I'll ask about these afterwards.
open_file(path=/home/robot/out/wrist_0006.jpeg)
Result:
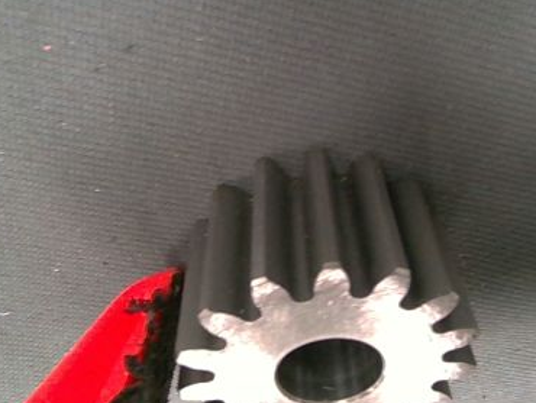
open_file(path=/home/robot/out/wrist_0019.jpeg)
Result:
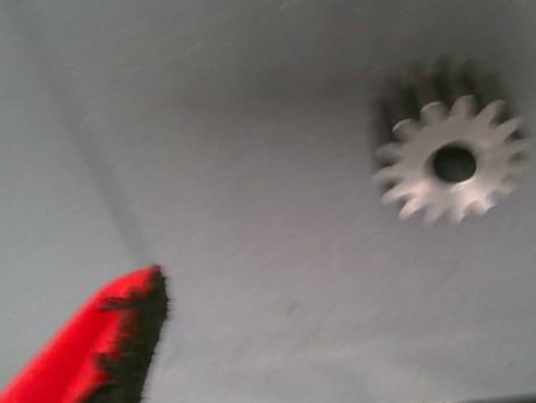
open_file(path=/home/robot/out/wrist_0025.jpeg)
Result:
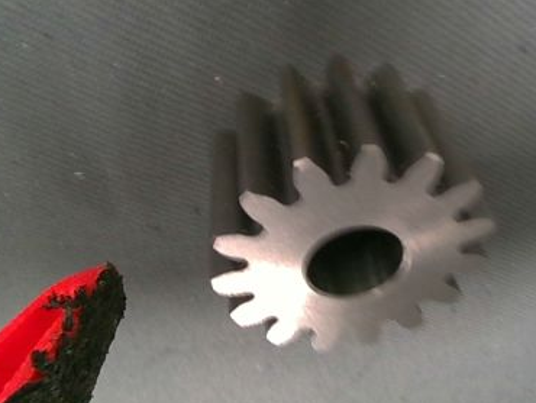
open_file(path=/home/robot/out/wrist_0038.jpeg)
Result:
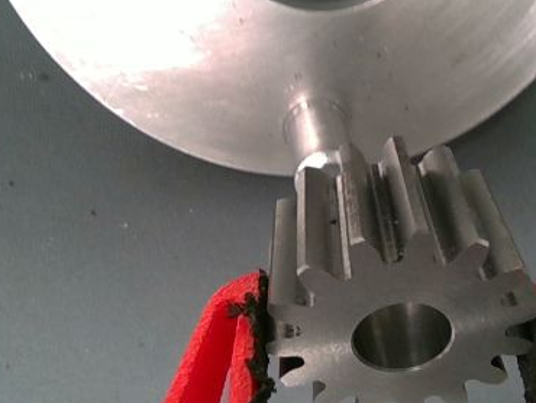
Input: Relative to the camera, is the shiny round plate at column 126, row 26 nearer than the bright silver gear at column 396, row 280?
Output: No
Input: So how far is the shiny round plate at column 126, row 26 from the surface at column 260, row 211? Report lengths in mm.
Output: 62
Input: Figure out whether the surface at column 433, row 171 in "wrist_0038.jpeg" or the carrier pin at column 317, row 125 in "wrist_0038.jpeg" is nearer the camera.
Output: surface at column 433, row 171 in "wrist_0038.jpeg"
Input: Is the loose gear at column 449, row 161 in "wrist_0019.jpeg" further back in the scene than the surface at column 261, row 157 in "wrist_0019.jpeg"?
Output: No
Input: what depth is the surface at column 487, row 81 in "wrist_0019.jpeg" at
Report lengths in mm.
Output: 156
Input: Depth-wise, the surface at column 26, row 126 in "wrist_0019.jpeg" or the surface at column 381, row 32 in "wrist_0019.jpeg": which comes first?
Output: surface at column 381, row 32 in "wrist_0019.jpeg"
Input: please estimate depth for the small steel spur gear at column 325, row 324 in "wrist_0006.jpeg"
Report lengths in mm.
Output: 71
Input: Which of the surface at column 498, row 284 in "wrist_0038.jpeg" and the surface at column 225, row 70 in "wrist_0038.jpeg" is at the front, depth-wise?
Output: surface at column 498, row 284 in "wrist_0038.jpeg"
